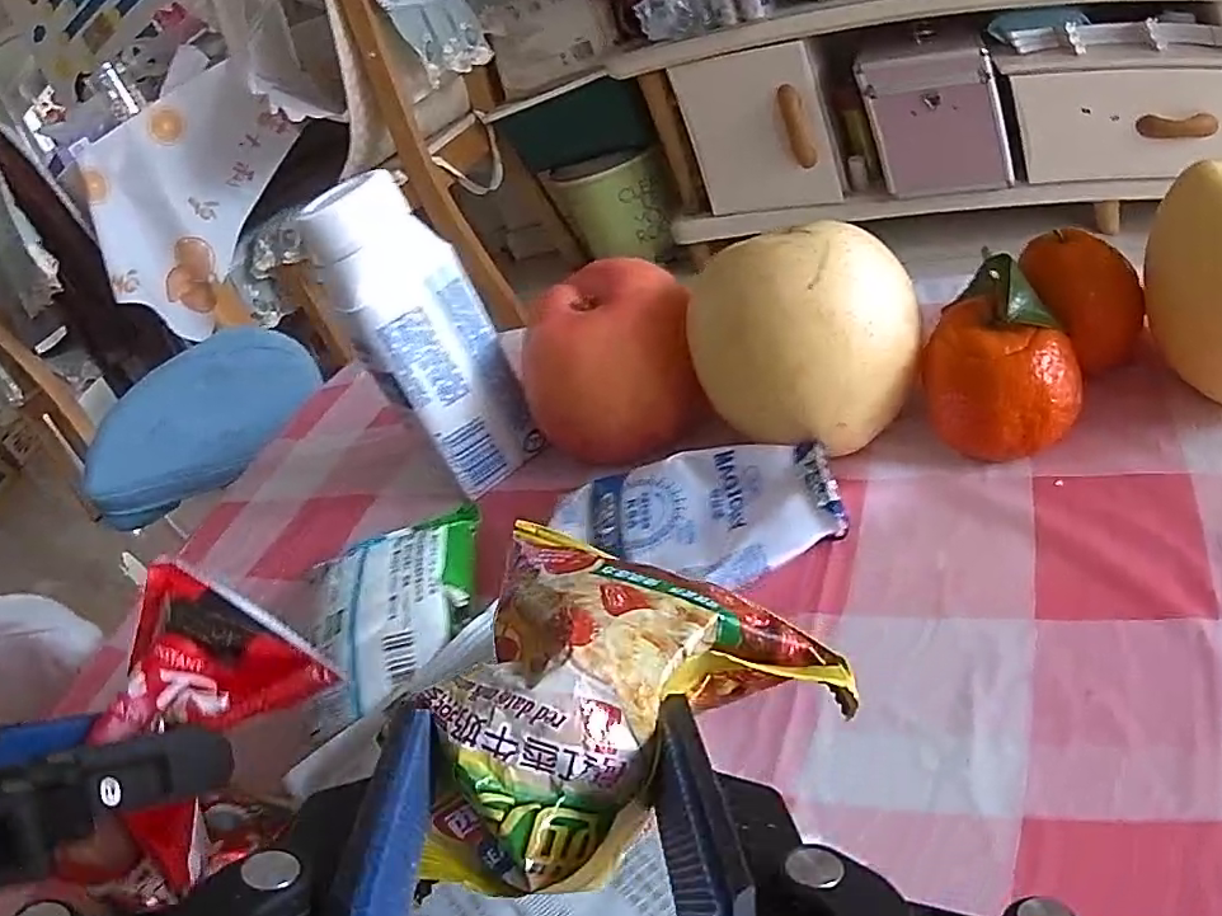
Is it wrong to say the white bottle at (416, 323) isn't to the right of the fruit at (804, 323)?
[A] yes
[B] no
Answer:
B
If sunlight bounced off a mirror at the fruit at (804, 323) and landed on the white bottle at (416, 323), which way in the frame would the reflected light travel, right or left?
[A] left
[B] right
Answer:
A
